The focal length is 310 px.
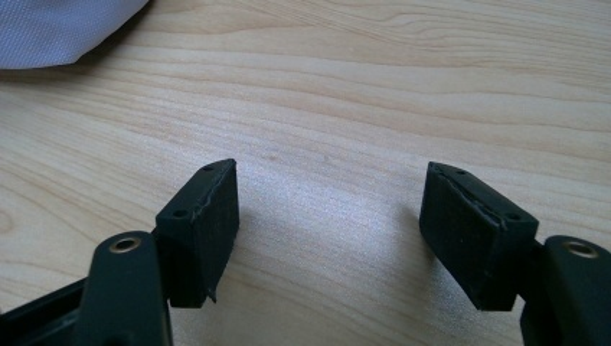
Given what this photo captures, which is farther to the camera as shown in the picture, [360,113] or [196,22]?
[196,22]

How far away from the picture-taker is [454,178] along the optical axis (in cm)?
7.9

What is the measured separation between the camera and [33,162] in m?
0.116

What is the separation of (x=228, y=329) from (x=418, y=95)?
11.4cm

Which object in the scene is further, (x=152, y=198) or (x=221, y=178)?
(x=152, y=198)

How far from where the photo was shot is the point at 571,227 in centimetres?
10.5

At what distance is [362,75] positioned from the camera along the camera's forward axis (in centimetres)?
13.9

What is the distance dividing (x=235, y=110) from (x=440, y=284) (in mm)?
98

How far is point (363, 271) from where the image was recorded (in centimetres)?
9.8

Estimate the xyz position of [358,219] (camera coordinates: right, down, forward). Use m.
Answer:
(0.018, 0.016, 0.106)

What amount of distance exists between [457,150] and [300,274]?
0.249 feet

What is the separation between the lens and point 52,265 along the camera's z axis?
0.098 metres

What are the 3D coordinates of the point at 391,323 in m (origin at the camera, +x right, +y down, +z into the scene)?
(0.025, 0.044, 0.091)

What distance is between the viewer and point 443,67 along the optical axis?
0.142m

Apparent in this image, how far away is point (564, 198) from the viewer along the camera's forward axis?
0.111m

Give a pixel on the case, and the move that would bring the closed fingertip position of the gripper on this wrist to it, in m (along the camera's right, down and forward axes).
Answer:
(56,28), offset (-0.101, -0.060, 0.003)

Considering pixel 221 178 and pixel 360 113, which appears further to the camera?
pixel 360 113

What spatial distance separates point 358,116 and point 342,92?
0.045 ft
